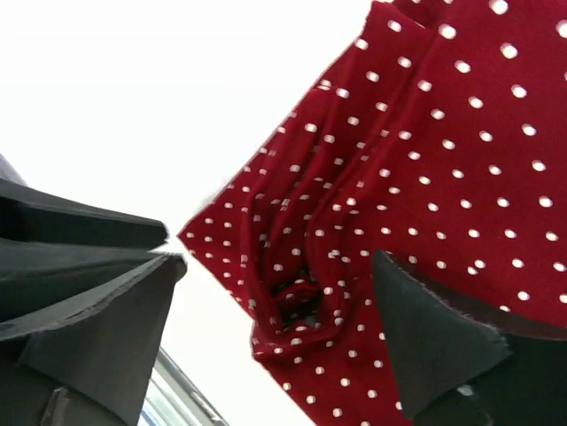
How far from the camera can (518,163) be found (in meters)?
0.12

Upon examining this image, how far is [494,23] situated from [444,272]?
3.60 inches

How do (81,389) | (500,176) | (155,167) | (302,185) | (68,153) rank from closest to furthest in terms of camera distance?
(81,389), (500,176), (302,185), (155,167), (68,153)

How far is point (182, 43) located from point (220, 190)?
89 mm

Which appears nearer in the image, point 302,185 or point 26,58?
point 302,185

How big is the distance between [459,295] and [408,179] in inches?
2.24

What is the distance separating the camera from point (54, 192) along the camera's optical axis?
31.1cm

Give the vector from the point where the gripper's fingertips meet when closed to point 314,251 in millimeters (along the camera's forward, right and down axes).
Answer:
(11, 19, -3)

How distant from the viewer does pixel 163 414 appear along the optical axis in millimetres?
329

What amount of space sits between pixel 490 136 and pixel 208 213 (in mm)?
154

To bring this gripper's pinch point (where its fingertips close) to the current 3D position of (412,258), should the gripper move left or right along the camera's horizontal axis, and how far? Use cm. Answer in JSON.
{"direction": "right", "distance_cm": 6.0}

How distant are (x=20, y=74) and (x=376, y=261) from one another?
321mm

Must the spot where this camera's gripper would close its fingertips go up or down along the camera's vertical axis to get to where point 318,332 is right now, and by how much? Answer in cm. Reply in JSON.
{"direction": "down", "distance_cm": 3.4}

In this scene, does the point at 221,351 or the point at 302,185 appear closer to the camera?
the point at 302,185

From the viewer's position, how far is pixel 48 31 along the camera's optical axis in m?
0.26

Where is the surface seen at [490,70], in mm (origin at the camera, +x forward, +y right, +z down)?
(116, 69, -48)

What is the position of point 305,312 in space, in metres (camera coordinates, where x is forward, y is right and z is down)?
(0.173, 0.010, 0.048)

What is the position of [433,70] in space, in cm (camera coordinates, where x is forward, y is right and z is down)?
(12.1, 5.2, -5.1)

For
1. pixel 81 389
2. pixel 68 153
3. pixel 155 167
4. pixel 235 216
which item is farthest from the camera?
pixel 68 153

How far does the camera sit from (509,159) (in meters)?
0.12

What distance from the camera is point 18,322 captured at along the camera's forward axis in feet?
0.26

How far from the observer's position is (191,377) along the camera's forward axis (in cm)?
29.4

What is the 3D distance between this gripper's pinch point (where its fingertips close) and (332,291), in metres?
0.03

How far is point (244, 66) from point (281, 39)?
2.6cm

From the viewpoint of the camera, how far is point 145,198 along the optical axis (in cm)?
25.7

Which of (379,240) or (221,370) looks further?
(221,370)

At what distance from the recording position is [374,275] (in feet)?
0.49
